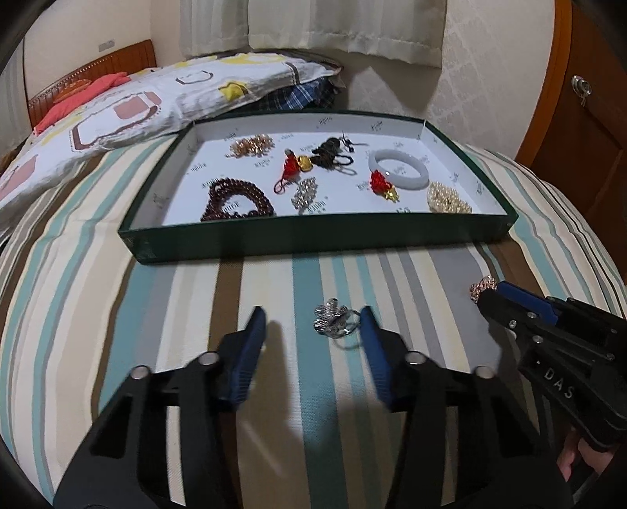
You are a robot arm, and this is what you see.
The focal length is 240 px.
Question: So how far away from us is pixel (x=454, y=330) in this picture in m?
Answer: 0.130

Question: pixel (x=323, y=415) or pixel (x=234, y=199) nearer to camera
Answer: pixel (x=323, y=415)

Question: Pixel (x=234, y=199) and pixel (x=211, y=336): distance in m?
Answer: 0.119

